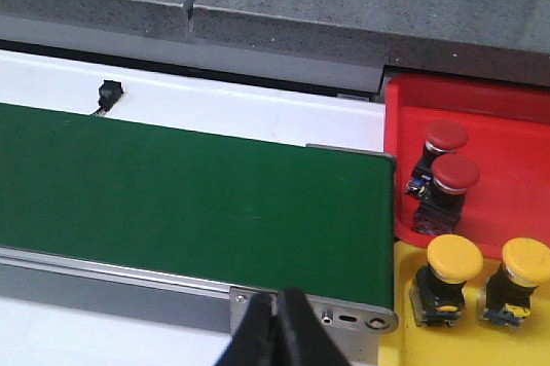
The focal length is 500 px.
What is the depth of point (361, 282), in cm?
34.6
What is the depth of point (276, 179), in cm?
41.1
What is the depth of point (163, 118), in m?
0.569
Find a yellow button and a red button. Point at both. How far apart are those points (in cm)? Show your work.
Yellow button: at (454, 256), depth ≈ 35.3 cm
Red button: at (445, 135), depth ≈ 44.3 cm
Difference in the image plane ≈ 9.7 cm
Depth difference = 44.3 - 35.3 = 9.0 cm
Distance = sqrt(difference in the image plane^2 + depth difference^2) = sqrt(9.7^2 + 9.0^2) = 13.2 cm
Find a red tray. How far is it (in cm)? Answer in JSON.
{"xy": [537, 143], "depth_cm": 55.7}
